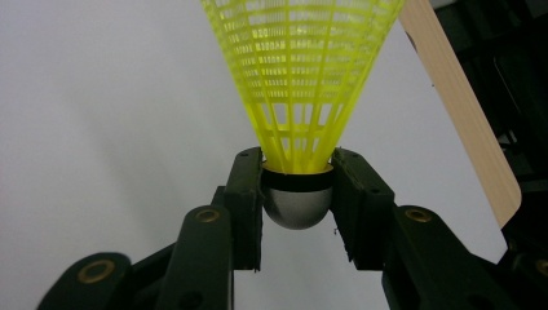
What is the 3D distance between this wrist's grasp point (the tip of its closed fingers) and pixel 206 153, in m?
0.106

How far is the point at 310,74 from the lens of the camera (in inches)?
2.48

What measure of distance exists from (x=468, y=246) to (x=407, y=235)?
288 mm

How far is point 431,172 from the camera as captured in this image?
277mm

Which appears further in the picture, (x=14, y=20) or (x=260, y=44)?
(x=14, y=20)

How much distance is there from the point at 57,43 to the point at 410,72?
29.9 centimetres

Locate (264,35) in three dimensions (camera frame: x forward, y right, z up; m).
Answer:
(0.062, -0.002, 0.026)

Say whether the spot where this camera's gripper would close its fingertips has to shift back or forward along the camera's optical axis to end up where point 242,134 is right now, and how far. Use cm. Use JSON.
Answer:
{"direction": "forward", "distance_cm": 10.1}

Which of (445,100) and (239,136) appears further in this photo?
(445,100)

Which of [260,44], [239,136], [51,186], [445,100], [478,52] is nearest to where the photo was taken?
[260,44]

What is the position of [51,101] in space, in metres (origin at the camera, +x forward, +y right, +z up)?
(0.173, -0.138, 0.033)

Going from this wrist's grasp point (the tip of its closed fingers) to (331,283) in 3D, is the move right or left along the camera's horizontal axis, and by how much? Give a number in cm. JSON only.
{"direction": "right", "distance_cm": 3.7}

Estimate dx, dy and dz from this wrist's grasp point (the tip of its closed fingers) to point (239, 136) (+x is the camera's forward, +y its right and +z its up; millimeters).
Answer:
(100, -34, 20)

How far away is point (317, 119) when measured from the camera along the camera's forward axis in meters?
0.069

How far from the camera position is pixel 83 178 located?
17.3 centimetres

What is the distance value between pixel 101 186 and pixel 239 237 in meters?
0.144

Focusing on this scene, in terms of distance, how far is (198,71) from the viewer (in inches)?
8.23

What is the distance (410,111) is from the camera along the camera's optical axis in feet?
0.914

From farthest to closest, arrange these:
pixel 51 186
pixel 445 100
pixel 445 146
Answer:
1. pixel 445 100
2. pixel 445 146
3. pixel 51 186

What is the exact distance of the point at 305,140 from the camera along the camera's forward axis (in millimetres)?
73

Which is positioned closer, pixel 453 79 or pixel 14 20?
pixel 14 20

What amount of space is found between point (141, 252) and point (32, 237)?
5.9 cm

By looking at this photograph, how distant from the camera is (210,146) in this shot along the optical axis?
8.01 inches

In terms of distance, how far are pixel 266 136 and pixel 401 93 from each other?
0.246m

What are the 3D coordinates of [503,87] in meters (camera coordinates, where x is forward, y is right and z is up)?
(0.777, 0.641, 0.188)

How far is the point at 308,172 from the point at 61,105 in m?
0.175

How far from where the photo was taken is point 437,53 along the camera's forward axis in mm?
340
